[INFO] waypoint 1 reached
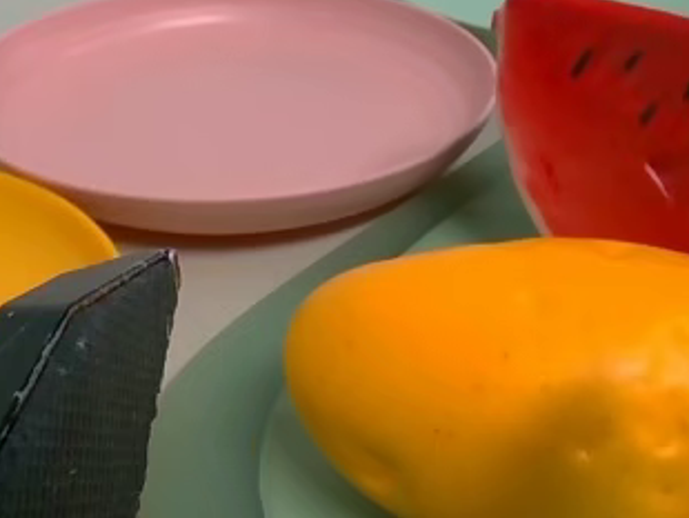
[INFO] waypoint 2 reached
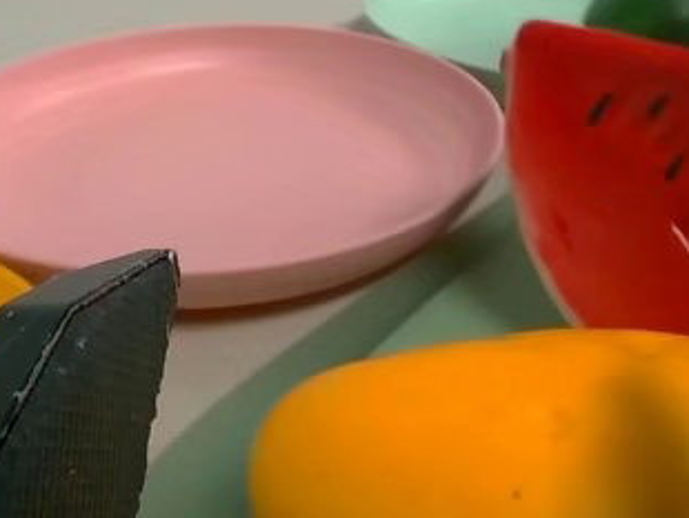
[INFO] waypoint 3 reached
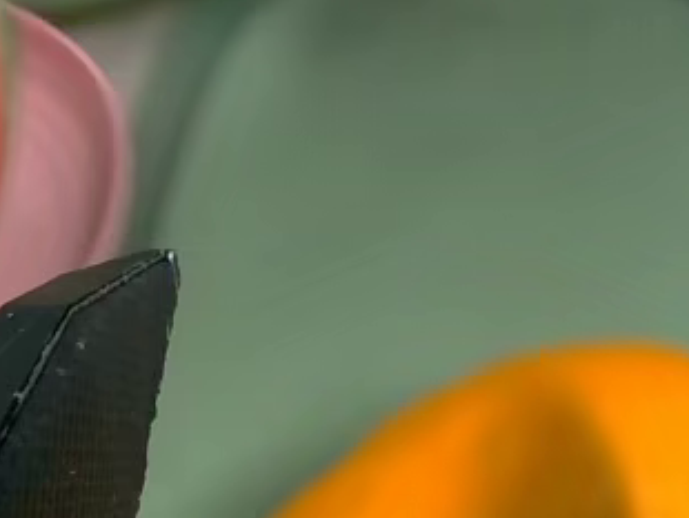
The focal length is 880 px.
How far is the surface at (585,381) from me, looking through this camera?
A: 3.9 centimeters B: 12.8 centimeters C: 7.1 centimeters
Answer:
B
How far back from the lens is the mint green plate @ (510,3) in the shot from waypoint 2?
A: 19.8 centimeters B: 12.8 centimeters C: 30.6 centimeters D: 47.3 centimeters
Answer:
D
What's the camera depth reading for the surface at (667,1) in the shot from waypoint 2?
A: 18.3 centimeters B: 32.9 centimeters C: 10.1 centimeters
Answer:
B
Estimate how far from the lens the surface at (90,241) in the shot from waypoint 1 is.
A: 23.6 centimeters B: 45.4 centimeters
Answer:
A
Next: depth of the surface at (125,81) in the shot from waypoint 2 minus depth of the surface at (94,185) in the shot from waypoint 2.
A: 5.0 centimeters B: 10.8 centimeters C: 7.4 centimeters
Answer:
C
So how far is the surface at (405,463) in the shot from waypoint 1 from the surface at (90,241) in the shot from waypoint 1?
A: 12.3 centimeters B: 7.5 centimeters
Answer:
A
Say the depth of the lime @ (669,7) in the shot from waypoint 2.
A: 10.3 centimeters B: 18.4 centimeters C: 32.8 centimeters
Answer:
C
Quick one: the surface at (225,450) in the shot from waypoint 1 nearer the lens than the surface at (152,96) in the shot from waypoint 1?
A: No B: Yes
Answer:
B
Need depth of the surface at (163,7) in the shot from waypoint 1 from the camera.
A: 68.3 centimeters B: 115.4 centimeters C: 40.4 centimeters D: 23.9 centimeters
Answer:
C
